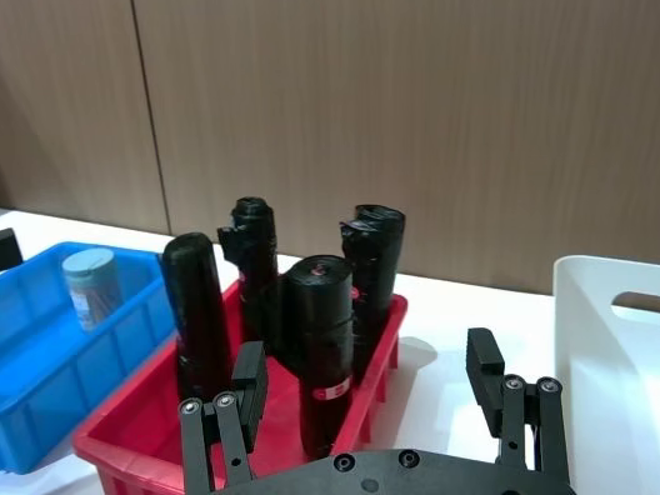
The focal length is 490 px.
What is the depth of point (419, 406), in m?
0.439
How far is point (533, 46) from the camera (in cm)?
50.8
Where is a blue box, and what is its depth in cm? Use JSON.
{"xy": [61, 379], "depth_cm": 39.2}
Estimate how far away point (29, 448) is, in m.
0.371
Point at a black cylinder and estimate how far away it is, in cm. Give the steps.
Location: (189, 263)
Opposite edges: (175, 320), (223, 313)
Size in pixels = sqrt((223 - 175)^2 + (320 - 313)^2) = 49 px
Physical size: about 3.6 cm
Distance from the camera = focal length * physical size / size in pixels = 490 * 3.6 / 49 = 36.0 cm
